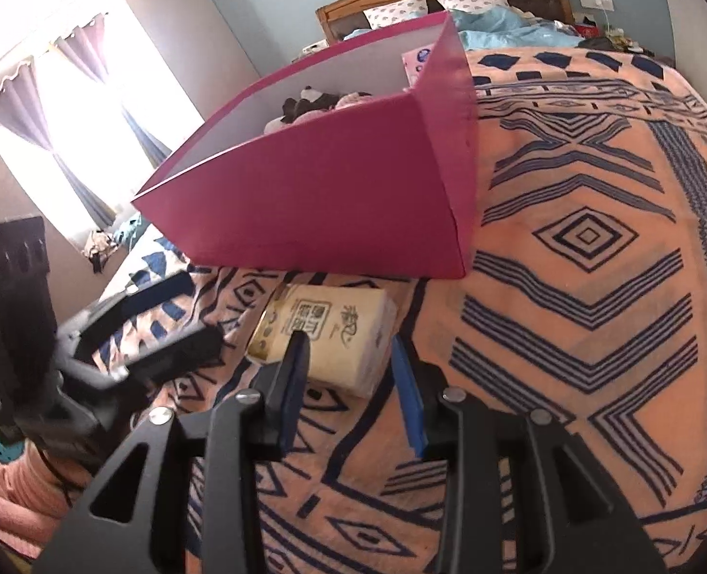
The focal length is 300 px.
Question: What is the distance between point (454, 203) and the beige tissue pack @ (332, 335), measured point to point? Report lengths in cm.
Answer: About 8.4 centimeters apart.

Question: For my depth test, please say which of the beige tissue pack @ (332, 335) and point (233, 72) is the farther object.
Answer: It would be point (233, 72).

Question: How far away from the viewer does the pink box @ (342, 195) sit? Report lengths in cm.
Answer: 13.1 centimeters.

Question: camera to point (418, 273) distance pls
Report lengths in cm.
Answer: 16.7 centimeters from the camera.

